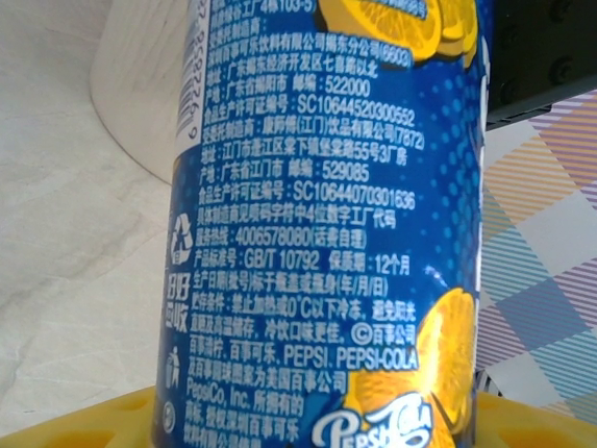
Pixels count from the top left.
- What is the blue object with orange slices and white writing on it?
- It is a Pepsi drink container.
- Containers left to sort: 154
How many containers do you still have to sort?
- There are 154 containers left to sort.
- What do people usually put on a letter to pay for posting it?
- A postage stamp
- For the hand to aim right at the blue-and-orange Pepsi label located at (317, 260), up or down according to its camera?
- The gripper, to aim squarely at the blue-and-orange Pepsi label located at (317, 260), must move in the image up.
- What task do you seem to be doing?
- Picking up or holding a drink
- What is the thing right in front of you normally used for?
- Holding a drink
